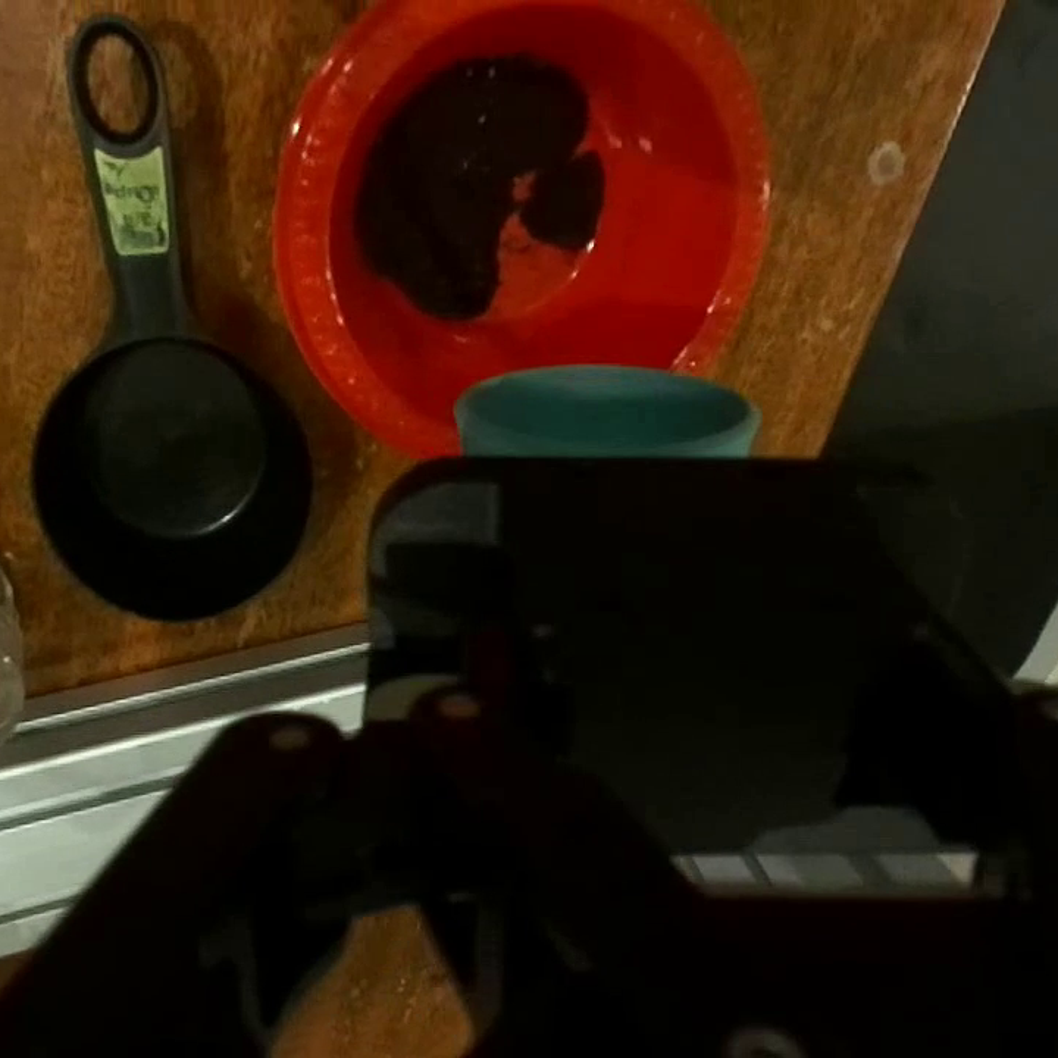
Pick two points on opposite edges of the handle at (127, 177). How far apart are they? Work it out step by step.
True size ≈ 2.1 cm
Edge pixels: (89, 183), (172, 172)
Apparent size = √((172 − 89)² + (183 − 172)²) = 84 px
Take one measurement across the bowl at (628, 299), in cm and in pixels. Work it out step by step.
True size ≈ 14.6 cm
Edge pixels: (274, 228), (766, 228)
Apparent size = 766 − 274 = 492 px
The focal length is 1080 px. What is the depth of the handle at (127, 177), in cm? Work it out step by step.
Depth = focal length × true size ÷ apparent size = 1080 × 2.1 ÷ 84 = 27.0 cm
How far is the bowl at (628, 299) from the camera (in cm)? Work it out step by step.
Depth = focal length × true size ÷ apparent size = 1080 × 14.6 ÷ 492 = 32.0 cm
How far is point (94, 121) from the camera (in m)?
0.272
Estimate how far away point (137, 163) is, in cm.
27.8
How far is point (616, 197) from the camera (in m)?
0.348
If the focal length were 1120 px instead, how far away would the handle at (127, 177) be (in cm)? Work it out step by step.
Depth = focal length × true size ÷ apparent size = 1120 × 2.1 ÷ 84 = 28.0 cm
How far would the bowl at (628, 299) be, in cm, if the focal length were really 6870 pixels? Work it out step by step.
Depth = focal length × true size ÷ apparent size = 6870 × 14.6 ÷ 492 = 203.9 cm
